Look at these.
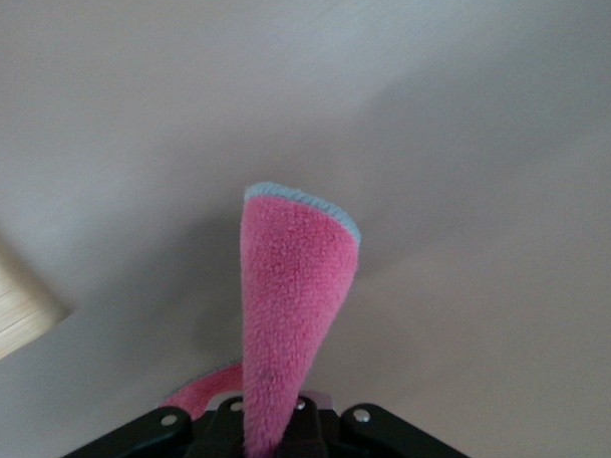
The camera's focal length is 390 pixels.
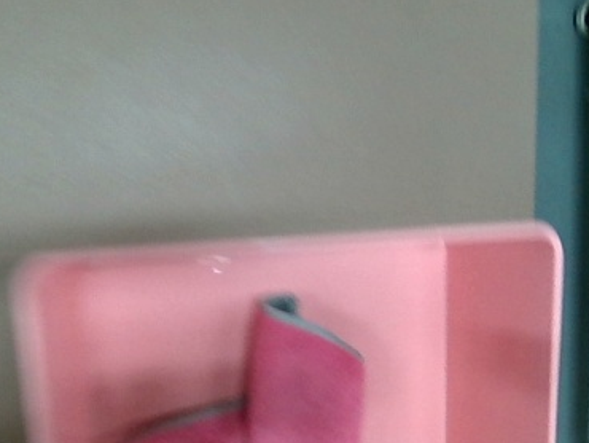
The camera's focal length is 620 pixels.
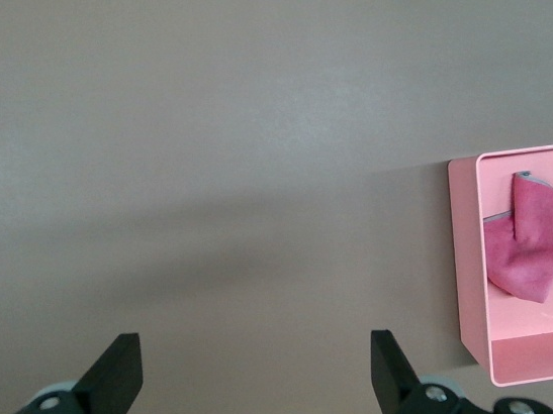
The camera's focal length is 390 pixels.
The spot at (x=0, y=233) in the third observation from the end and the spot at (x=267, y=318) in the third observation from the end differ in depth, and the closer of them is the spot at (x=267, y=318) in the third observation from the end.
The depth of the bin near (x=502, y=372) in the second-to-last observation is 34 cm.
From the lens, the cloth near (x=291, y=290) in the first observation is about 16 cm away.
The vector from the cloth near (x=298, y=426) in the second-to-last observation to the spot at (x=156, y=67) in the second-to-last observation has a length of 22 cm.
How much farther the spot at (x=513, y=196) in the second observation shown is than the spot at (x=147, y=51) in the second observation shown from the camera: 6 cm.
